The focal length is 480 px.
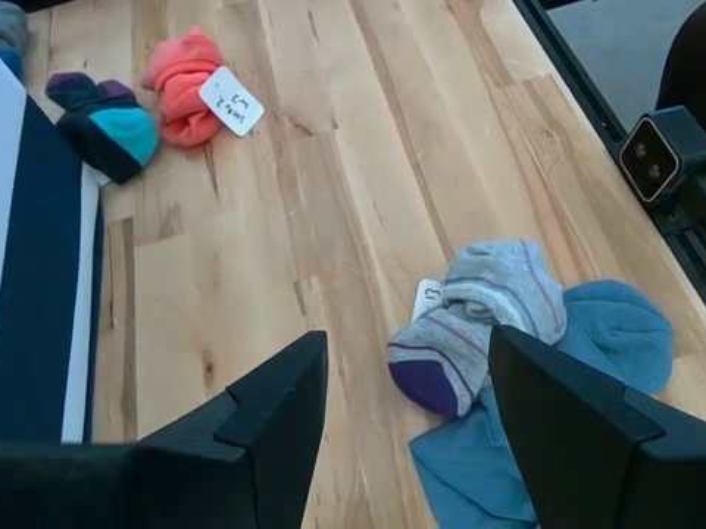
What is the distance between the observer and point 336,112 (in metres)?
0.404

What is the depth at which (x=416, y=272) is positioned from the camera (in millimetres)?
326

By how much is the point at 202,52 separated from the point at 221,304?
0.727 ft

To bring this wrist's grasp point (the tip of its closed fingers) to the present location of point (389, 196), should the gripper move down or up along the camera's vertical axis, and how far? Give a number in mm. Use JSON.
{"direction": "up", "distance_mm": 71}

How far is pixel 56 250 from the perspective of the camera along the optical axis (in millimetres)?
317

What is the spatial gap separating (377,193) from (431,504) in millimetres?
214

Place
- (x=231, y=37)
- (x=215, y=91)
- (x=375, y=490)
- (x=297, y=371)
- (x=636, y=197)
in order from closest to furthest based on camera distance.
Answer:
(x=297, y=371) → (x=375, y=490) → (x=636, y=197) → (x=215, y=91) → (x=231, y=37)

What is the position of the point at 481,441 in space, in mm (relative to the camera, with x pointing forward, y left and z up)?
(255, -70, -96)

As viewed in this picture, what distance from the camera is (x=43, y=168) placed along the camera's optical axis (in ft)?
1.055

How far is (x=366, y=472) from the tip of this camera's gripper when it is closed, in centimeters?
19.2

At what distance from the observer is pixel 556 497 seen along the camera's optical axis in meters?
0.076

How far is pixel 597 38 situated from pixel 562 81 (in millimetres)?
1182

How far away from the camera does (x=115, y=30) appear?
50.8 centimetres

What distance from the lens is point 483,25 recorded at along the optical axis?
1.392ft

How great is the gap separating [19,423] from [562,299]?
0.994 ft

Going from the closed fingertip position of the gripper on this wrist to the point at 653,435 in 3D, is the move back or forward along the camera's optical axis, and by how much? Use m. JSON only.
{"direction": "back", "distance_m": 0.051}

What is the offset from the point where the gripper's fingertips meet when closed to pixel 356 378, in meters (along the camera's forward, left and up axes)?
(0.190, 0.011, -0.052)

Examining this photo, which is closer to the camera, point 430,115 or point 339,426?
point 339,426

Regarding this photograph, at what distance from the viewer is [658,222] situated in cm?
31.1

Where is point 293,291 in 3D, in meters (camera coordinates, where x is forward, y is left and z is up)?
(0.334, 0.041, -0.019)

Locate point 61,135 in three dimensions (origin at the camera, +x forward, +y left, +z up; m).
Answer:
(0.357, 0.214, 0.095)

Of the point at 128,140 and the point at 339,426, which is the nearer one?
the point at 339,426

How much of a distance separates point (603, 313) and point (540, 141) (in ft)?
0.480

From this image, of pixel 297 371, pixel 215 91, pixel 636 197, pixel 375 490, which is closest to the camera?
pixel 297 371

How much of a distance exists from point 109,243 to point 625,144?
387 mm

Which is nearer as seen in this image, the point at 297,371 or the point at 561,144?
the point at 297,371

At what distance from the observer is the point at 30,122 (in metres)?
0.318
